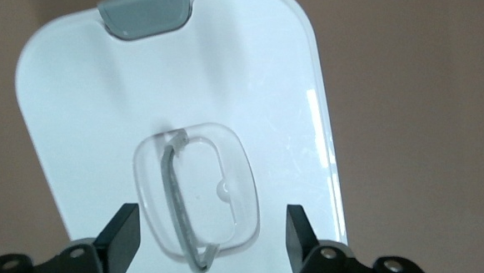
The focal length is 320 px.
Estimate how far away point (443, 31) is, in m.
0.396
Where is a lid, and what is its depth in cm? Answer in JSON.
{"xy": [197, 120], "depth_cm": 25.8}
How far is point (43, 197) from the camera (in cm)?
42.5
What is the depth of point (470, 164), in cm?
44.1
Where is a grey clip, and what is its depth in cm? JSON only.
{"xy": [147, 12], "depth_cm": 22.8}
